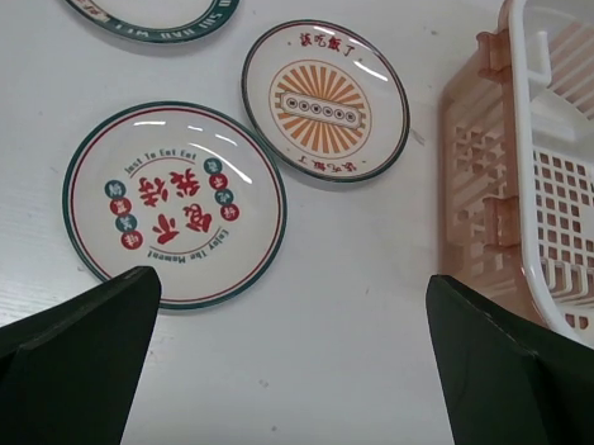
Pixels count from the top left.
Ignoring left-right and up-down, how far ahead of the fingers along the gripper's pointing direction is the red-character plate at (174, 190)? About 23.8cm.
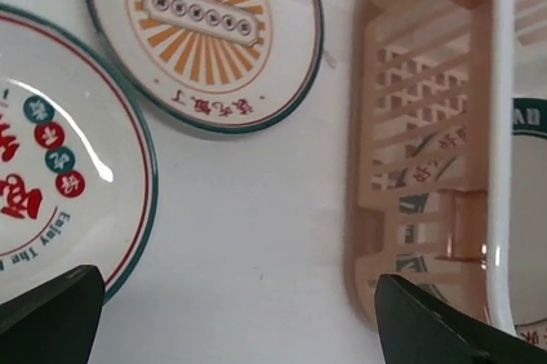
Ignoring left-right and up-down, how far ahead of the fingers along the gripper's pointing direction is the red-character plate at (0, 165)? About 13.4cm.
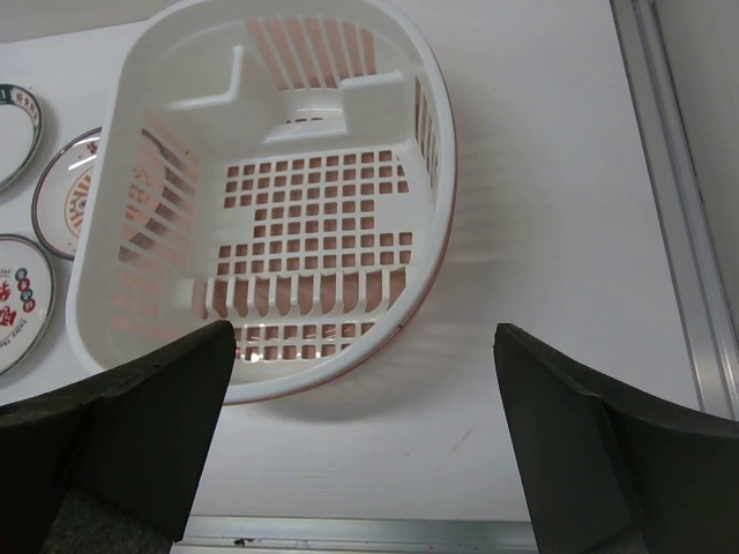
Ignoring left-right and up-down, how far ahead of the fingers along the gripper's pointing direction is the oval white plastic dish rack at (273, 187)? About 35.7cm.
